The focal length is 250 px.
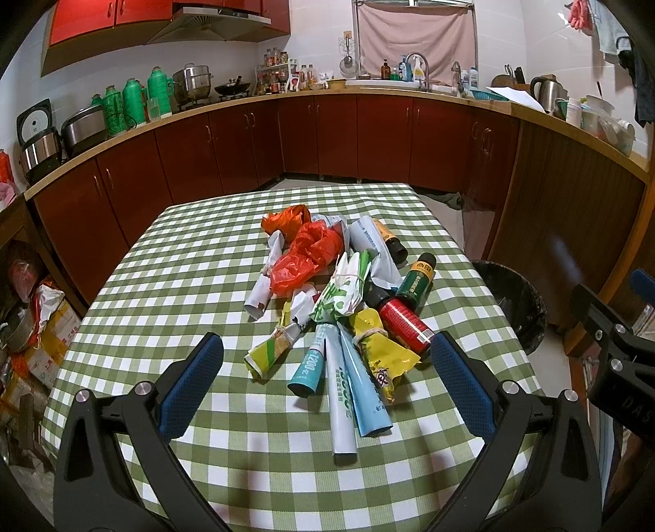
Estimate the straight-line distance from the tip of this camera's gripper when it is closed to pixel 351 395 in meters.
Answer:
0.055

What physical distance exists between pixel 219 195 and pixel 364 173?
106.1 cm

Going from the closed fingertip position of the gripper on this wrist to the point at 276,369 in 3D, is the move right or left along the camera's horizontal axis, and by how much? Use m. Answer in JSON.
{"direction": "left", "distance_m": 0.039}

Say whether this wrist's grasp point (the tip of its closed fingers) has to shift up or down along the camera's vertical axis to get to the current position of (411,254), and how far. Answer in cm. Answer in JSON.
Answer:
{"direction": "up", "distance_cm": 4.6}

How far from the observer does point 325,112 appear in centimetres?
160.5

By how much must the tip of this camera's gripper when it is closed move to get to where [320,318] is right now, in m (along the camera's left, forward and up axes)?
(0.006, 0.065, -0.008)

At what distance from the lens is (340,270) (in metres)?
0.224

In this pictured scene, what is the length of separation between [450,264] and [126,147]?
4.261 feet

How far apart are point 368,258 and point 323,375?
4.81 inches

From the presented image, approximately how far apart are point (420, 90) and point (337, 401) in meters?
2.242

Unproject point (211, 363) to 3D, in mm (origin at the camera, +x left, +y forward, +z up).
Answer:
(49, 94, -42)

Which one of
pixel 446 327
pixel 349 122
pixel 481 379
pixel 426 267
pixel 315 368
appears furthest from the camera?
pixel 349 122

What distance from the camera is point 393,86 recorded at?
67.70 inches

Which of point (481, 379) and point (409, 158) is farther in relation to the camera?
point (409, 158)

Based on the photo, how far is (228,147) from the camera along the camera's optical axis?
4.594 ft

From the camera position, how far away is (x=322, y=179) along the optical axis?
2000mm

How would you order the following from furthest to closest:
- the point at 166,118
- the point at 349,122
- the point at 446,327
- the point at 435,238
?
the point at 349,122
the point at 166,118
the point at 435,238
the point at 446,327

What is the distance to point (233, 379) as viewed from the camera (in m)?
0.165

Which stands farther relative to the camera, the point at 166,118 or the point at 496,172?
the point at 166,118

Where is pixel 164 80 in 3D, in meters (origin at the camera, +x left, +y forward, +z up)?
(0.910, 0.892, 1.022)

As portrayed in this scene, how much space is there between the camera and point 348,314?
188 millimetres

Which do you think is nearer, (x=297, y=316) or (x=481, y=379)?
(x=481, y=379)

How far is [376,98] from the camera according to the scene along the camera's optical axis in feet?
4.648

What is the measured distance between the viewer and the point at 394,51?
5.165ft

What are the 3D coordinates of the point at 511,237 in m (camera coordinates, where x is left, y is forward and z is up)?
(-0.560, 0.620, 0.082)

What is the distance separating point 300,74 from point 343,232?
2264 mm

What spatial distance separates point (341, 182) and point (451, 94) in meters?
1.217
